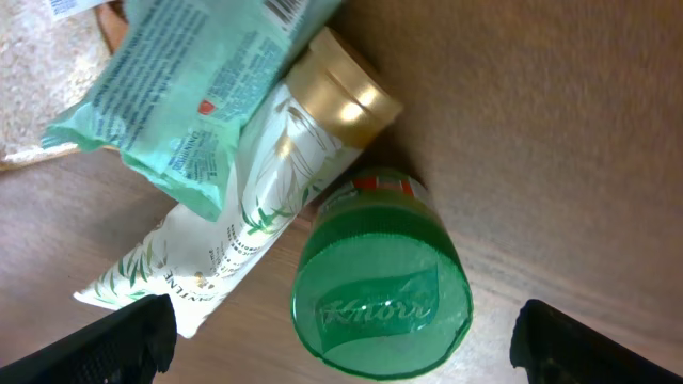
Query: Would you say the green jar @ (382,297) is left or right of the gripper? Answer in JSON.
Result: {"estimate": "right"}
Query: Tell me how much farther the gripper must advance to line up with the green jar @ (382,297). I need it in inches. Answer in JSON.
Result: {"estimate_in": 1.0}
